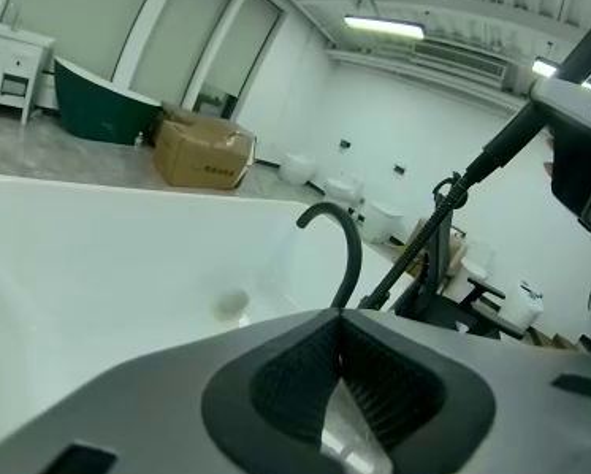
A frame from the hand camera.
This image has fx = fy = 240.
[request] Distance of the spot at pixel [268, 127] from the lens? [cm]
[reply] Roughly 391.7 cm
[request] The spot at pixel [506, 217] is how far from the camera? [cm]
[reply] Roughly 234.8 cm
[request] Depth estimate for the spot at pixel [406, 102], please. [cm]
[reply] Roughly 305.5 cm
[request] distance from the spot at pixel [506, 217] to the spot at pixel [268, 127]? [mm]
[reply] Roughly 3961 mm
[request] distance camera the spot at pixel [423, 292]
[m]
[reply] Roughly 0.953 m
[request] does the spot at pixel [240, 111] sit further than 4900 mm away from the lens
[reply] No
